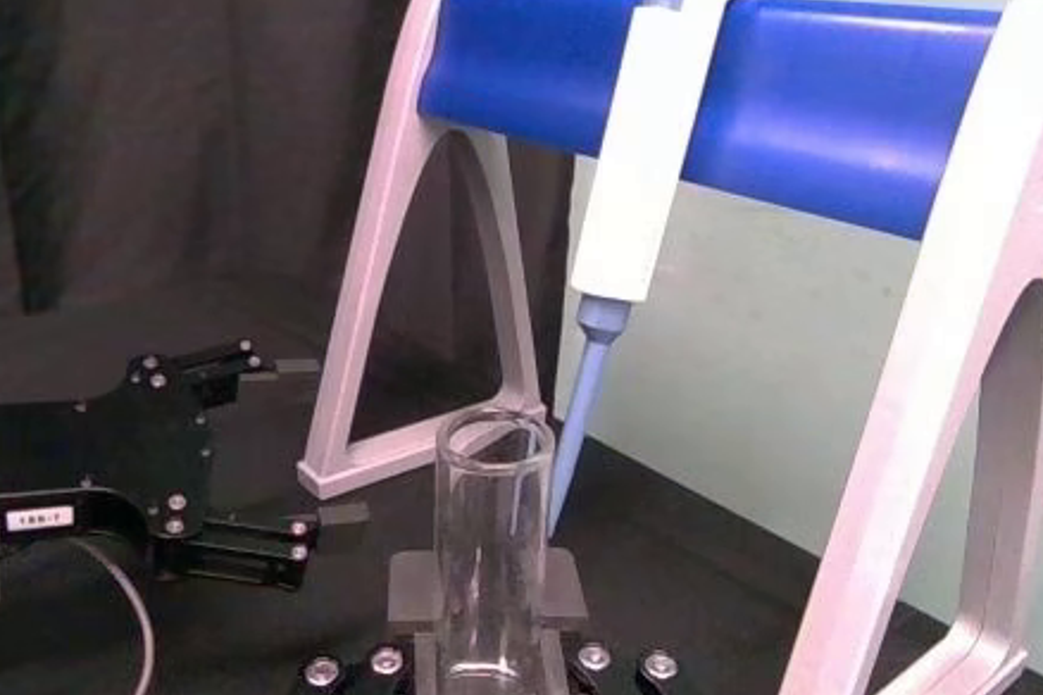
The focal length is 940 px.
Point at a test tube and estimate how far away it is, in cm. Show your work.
Position in the image: (494, 451)
Edges: (442, 588), (542, 593)
Size in pixels = √((542 − 442)² + (593 − 588)²) = 100 px
Physical size ≈ 1.5 cm
Distance = focal length × physical size / size in pixels = 940 × 1.5 / 100 = 14.1 cm
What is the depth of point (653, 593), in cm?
44.8
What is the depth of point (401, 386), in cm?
65.6
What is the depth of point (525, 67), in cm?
41.4
